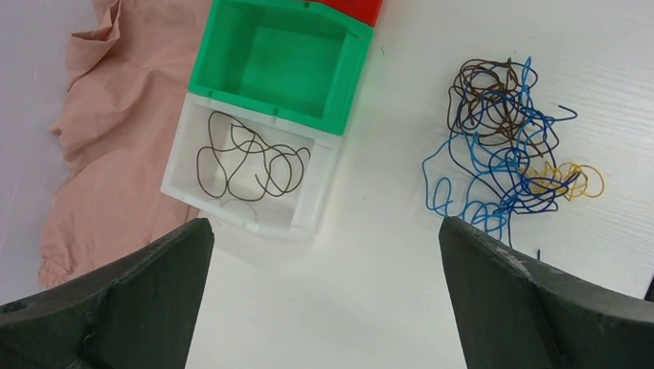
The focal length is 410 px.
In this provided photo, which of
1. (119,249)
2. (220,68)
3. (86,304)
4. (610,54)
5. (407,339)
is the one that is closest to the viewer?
(86,304)

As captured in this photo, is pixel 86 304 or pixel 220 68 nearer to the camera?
pixel 86 304

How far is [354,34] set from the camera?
0.43m

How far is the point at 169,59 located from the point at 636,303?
23.18 inches

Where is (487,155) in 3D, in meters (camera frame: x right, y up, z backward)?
(0.160, 0.029, -0.408)

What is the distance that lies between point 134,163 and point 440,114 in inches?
16.09

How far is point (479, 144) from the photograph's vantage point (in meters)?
0.41

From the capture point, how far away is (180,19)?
0.56 meters

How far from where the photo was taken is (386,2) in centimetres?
45.8

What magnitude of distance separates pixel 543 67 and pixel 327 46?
23.4cm

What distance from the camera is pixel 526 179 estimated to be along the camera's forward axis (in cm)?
39.2

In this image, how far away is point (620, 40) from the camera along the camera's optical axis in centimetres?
36.5

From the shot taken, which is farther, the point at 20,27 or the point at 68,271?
the point at 68,271

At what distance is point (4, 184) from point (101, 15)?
271mm

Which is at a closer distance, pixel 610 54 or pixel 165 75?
pixel 610 54

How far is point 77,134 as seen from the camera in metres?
0.58

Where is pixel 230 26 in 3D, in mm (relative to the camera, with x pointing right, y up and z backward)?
(-114, 187, -482)

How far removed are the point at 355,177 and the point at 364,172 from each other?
0.01 meters

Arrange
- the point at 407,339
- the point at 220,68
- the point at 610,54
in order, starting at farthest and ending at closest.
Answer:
1. the point at 220,68
2. the point at 407,339
3. the point at 610,54

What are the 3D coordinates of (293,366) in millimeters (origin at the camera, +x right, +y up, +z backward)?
(-39, -212, -488)

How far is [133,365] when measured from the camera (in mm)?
90

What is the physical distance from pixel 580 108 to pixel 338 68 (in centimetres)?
23.5

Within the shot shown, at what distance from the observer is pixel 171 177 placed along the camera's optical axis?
477 millimetres
